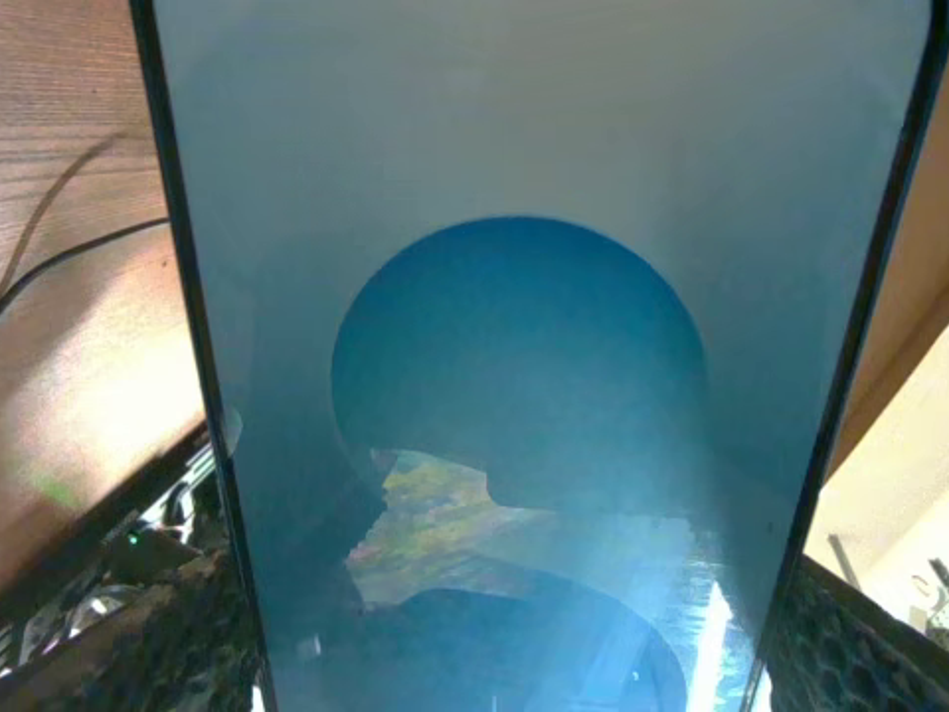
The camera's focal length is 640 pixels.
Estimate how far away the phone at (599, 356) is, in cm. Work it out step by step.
Actual size ≈ 7.9 cm
Endpoints: (196, 356), (857, 356)
Size in the image = 857 − 196 = 661 px
Distance = focal length × actual size / size in the image = 640 × 7.9 / 661 = 7.6 cm
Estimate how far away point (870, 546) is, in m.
3.019
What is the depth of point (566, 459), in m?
0.083
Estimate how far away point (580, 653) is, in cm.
9.5
